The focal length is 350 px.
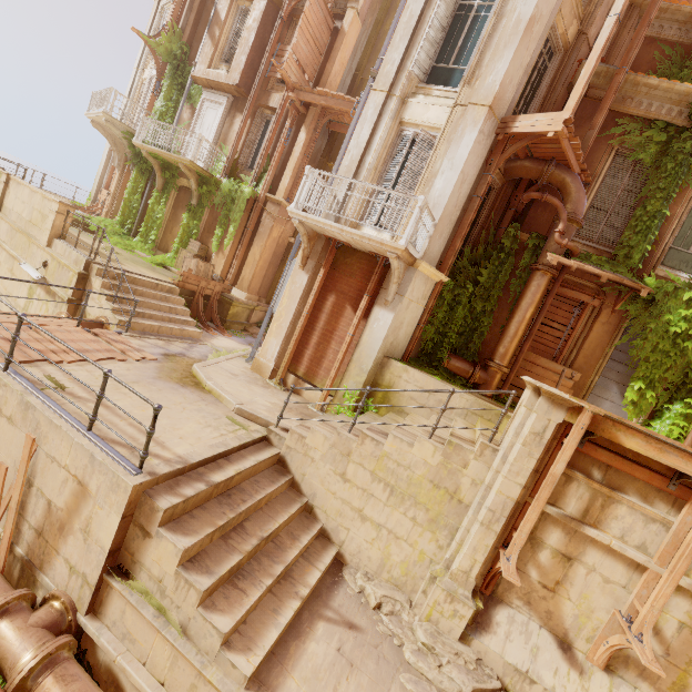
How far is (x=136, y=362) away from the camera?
26.5 feet

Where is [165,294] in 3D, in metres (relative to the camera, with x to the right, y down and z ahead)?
(-6.06, -1.73, 11.90)

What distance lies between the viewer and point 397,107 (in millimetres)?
9384

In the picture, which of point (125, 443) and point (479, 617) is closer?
point (125, 443)

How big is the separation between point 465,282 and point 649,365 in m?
5.08

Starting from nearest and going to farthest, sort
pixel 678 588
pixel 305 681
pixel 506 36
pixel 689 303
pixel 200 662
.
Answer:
pixel 200 662 → pixel 305 681 → pixel 678 588 → pixel 506 36 → pixel 689 303

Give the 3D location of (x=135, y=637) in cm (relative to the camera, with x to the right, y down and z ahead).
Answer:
(-268, 372, 453)

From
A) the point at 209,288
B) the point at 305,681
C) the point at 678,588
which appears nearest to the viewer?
the point at 305,681

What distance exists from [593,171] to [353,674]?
40.9ft

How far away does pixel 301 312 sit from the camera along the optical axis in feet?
33.0

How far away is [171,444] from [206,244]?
12926 mm

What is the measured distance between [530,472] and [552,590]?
1998 mm

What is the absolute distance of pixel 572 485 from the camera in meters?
5.60

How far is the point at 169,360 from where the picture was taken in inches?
352

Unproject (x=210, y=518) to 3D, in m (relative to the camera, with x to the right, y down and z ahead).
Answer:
(-1.96, 2.48, 5.11)

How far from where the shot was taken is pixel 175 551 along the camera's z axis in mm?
4457

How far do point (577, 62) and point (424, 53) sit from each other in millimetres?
4626

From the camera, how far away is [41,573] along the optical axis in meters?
5.01

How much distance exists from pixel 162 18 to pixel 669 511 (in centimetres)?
2826

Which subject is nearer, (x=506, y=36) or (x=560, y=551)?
(x=560, y=551)

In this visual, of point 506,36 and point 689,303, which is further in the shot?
point 689,303

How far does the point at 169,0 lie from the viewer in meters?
18.8

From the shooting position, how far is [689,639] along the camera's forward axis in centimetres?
508
